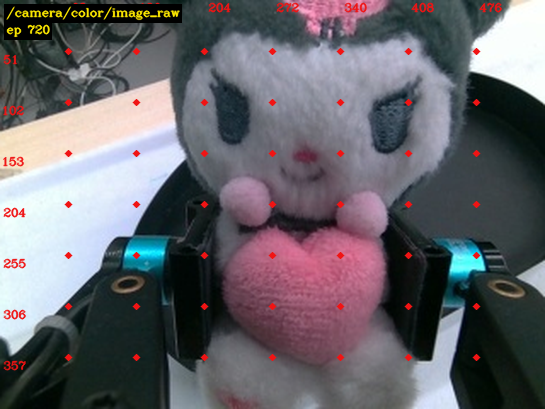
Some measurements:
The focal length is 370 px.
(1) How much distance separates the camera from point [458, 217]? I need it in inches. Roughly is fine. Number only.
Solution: 10
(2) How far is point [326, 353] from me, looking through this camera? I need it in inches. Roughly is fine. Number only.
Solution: 3
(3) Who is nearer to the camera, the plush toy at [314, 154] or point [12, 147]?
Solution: plush toy at [314, 154]
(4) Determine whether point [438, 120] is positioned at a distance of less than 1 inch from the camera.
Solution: no
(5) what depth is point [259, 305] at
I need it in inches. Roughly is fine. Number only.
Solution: 3
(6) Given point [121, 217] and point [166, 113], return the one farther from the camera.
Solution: point [166, 113]
